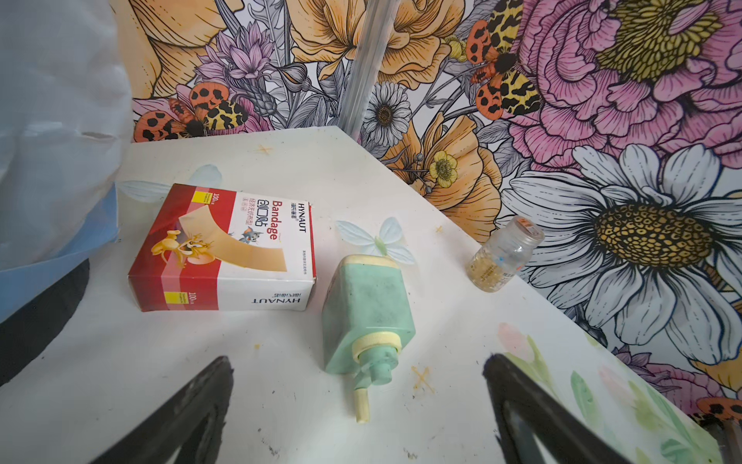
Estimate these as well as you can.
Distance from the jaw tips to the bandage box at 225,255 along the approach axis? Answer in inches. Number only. 4.7
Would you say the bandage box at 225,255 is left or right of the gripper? left
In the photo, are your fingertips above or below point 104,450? above
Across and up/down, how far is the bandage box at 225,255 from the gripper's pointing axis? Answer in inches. left: 4.5 and down: 1.2
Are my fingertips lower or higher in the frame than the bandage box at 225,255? lower
